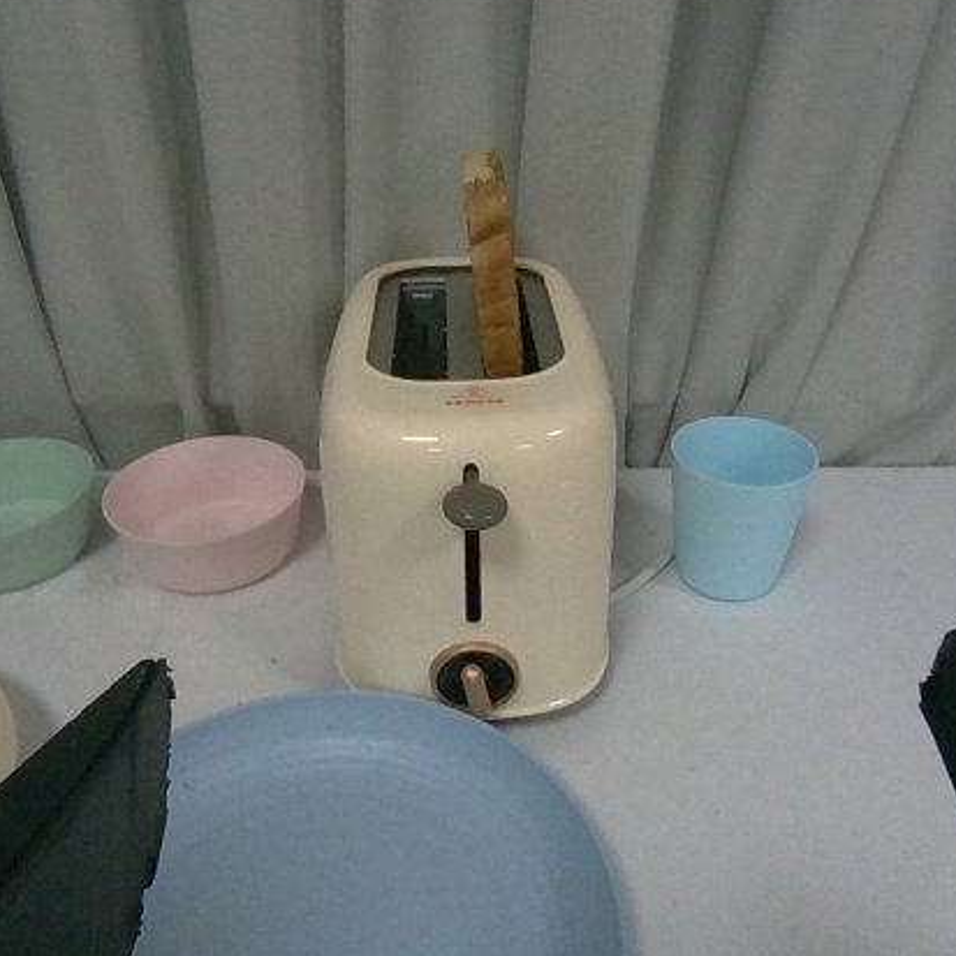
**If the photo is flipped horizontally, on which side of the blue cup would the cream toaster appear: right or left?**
Right.

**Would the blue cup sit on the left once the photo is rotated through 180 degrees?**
Yes.

